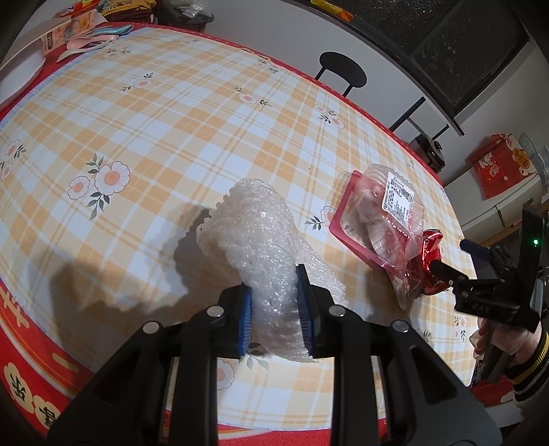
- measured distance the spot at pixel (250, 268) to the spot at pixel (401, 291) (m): 0.244
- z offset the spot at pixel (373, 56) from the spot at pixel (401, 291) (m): 0.614
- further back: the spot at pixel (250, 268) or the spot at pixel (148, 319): spot at pixel (148, 319)
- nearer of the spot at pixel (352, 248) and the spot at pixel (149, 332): spot at pixel (149, 332)
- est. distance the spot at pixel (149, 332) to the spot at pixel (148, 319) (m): 0.085
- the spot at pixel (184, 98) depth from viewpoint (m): 0.236
